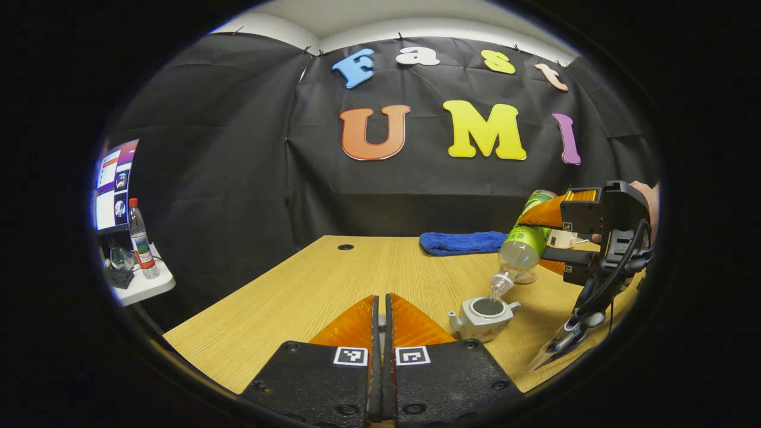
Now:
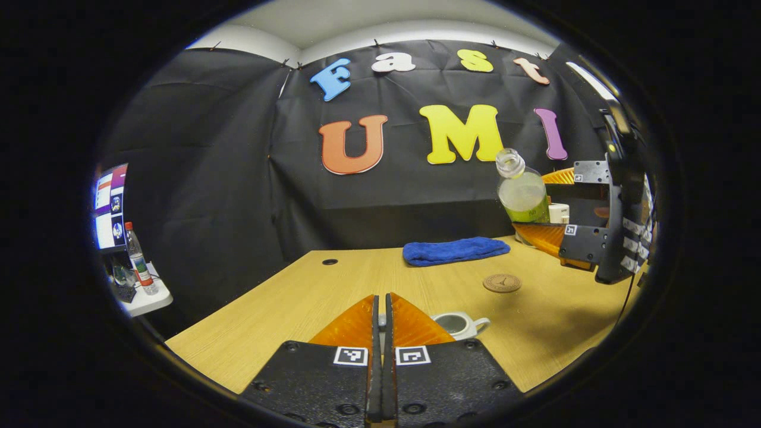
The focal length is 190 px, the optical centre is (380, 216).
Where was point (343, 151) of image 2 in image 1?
[364, 138]
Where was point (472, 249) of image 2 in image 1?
[489, 243]
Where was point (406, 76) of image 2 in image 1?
[430, 70]
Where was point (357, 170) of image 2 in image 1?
[377, 157]
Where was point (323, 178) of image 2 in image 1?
[342, 163]
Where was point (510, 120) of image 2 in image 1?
[529, 122]
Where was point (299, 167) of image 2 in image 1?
[317, 151]
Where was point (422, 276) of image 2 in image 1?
[441, 265]
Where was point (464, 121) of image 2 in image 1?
[485, 118]
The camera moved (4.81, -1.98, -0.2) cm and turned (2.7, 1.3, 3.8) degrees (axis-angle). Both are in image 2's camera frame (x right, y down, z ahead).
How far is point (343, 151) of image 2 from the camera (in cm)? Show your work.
Match in image 1: (364, 138)
Lens distortion: too large to triangulate
Depth: about 74.6 cm
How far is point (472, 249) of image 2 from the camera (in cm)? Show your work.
Match in image 1: (489, 243)
Lens distortion: too large to triangulate
Depth: about 51.6 cm
